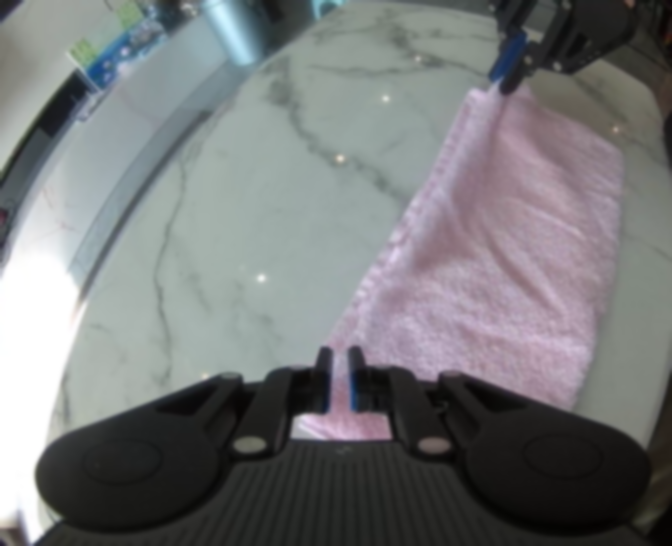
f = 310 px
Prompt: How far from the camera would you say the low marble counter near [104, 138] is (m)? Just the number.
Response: 0.865

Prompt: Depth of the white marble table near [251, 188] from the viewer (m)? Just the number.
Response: 0.286

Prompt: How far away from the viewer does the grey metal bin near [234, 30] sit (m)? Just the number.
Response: 0.921

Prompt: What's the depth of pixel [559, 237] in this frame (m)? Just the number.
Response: 0.183

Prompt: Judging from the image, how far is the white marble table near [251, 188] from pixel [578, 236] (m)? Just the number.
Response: 0.285

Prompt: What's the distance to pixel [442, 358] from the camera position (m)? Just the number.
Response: 0.181

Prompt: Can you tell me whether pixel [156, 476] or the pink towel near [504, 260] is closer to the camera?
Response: pixel [156, 476]

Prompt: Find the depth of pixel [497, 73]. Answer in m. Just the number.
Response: 0.197

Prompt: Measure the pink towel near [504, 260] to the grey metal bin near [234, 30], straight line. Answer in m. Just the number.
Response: 1.355

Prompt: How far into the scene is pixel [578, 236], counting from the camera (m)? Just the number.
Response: 0.178

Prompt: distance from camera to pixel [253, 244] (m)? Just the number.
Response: 0.263

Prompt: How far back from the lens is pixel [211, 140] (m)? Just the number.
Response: 0.331

